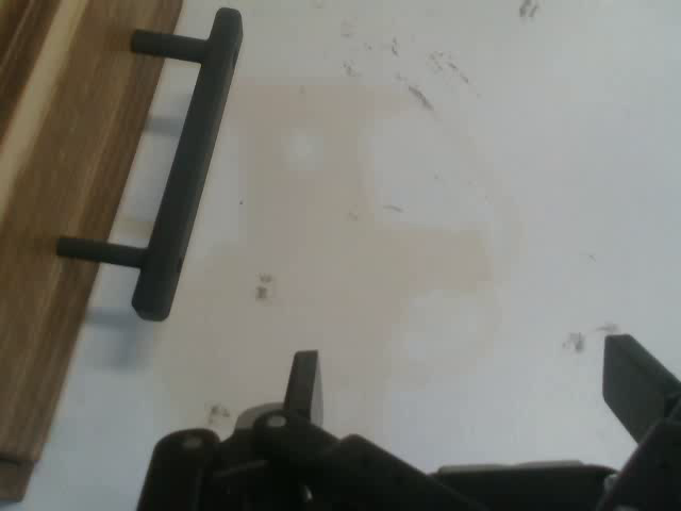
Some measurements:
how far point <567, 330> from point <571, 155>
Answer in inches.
4.6 inches
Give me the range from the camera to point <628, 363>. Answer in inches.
6.2 inches
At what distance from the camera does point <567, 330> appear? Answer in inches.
14.3 inches
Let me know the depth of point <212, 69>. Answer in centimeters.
34.1 centimeters
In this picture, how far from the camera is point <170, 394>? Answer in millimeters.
340 millimeters
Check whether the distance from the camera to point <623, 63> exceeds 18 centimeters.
Yes
